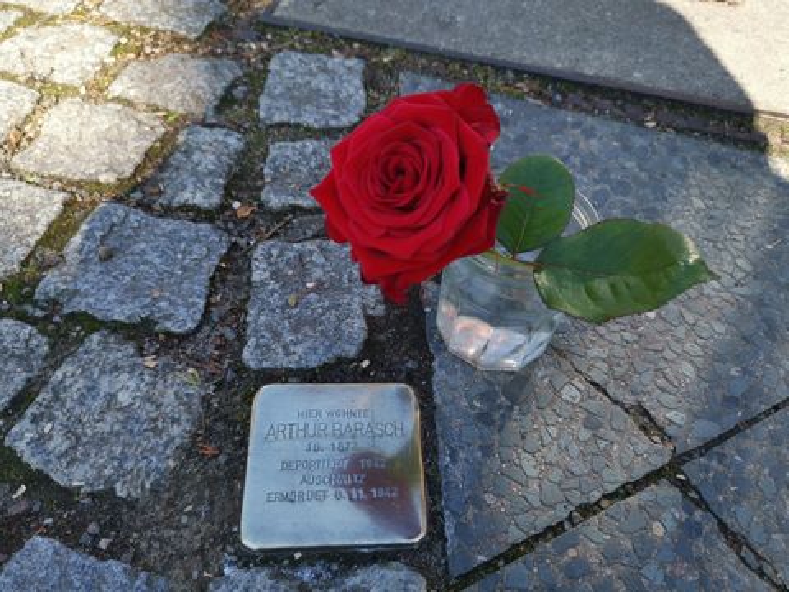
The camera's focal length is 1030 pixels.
### For my lab report, what is the width of the brass memorial plaque? Answer in a sentence.
It measures about 0.094 m.

### How wide must the gripper open to fit around the cobblestone at [109, 420]? Tell me briefly.
About 0.110 m across.

### Guess how far the brass memorial plaque is from the lens. Tell me briefly.
0.539 m, roughly.

### Tell me the width of the red rose in the real world. Answer in a sentence.
I'd put it at 0.090 m.

### Ignore everything else; how wide is the glass vase? Tell me briefly.
Best guess: 0.068 m.

### Determine the length of the glass vase. Tell me briefly.
0.109 m end to end.

### closest to cam between the glass vase and the red rose? Answer in a sentence.
It looks like the red rose is nearer.

### What's the camera depth reading for the cobblestone at [109, 420]? Tell me briefly.
About 0.564 m.

